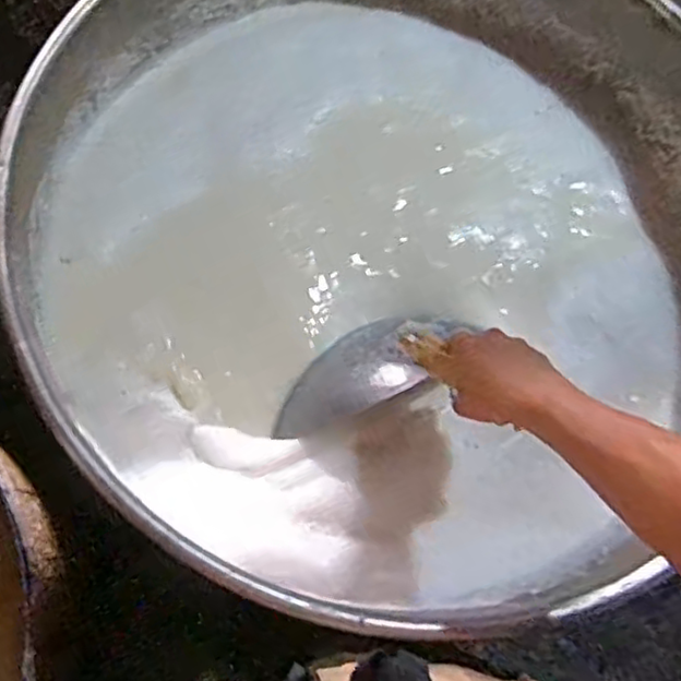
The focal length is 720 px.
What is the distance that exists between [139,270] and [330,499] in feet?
1.079

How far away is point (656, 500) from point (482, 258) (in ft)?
1.433

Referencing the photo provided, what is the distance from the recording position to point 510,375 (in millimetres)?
621

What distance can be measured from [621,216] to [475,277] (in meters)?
0.185

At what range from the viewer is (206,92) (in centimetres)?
89.3

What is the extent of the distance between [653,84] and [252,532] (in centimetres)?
67.2

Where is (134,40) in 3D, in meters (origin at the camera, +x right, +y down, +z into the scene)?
(-0.254, -0.367, 0.839)

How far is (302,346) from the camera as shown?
0.801 metres

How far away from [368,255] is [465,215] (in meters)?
0.122

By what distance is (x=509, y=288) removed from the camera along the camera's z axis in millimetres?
881

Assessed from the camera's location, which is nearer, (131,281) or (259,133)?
(131,281)

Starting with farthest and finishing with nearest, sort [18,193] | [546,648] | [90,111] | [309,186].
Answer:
[309,186]
[90,111]
[18,193]
[546,648]

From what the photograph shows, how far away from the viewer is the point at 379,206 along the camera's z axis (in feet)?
2.950

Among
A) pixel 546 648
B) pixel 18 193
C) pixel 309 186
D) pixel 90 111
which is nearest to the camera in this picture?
pixel 546 648

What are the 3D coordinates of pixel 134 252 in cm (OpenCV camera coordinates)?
(-24.3, -10.4, 80.6)

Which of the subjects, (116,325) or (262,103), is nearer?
(116,325)

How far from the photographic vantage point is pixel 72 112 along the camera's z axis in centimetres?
78.9

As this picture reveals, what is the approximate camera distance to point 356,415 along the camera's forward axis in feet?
2.532

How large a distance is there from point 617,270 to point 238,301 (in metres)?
0.436

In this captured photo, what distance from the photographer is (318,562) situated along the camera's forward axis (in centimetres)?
71.2

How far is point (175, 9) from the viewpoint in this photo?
856 mm

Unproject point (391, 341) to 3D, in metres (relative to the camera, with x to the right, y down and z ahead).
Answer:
(0.043, -0.001, 0.769)
